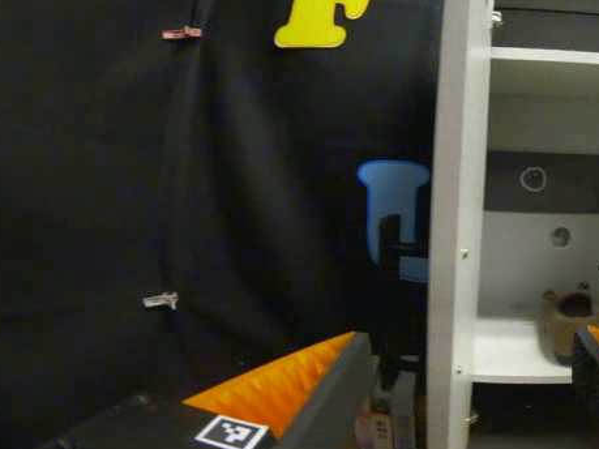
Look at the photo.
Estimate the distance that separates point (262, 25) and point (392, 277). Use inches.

30.3

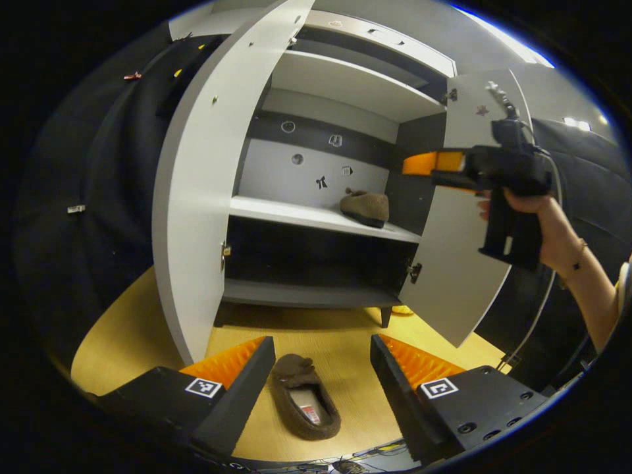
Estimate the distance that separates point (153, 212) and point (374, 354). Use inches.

8.2

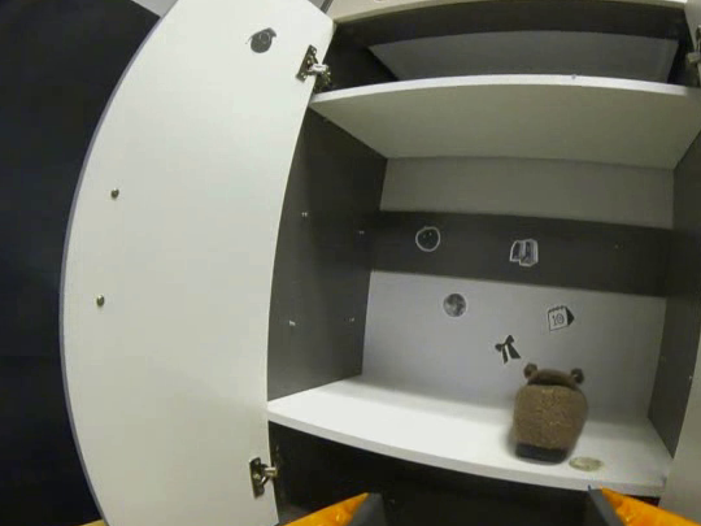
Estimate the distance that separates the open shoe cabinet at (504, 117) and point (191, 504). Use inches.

25.6

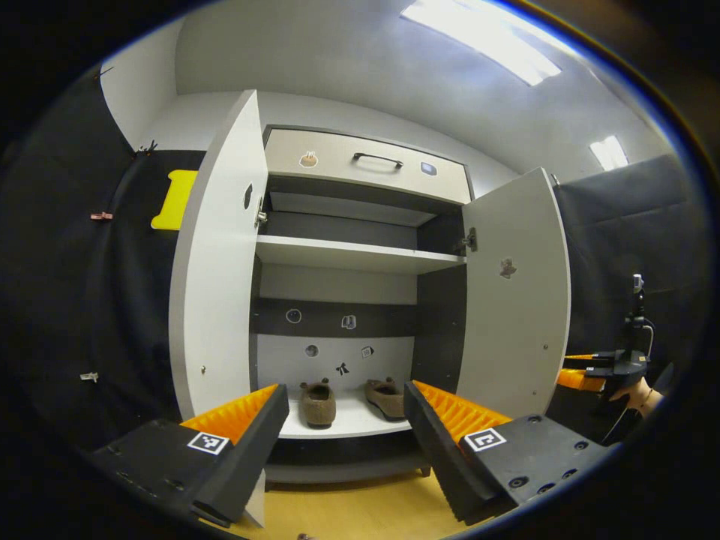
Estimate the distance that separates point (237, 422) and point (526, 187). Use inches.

21.2

